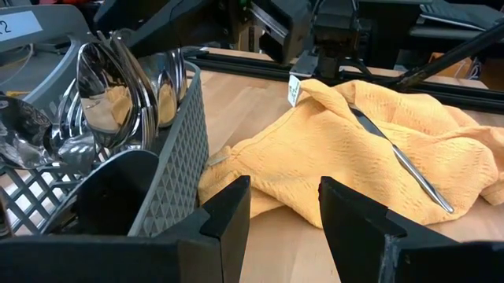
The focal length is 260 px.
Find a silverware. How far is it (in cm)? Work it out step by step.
Location: (365, 121)
Edge pixels: (349, 103), (452, 212)
Apparent span = √((452 - 349)² + (212 - 103)²) = 150 px
Actual span ≈ 21.5 cm
Depth = focal length · actual span / apparent span = 260 · 21.5 / 150 = 37.3 cm
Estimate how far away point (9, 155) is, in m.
0.144
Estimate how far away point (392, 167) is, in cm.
28.6
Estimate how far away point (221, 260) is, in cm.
6.1
